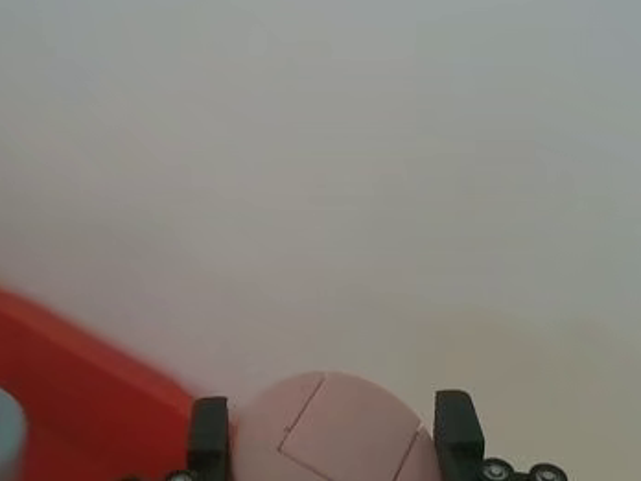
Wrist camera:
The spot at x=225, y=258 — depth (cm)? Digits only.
32.8
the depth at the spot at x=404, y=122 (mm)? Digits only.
273
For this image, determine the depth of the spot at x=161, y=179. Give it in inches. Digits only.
12.6
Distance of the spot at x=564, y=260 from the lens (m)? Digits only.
0.272
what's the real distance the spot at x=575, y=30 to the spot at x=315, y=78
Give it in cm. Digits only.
9.3
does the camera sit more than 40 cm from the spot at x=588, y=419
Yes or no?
No.
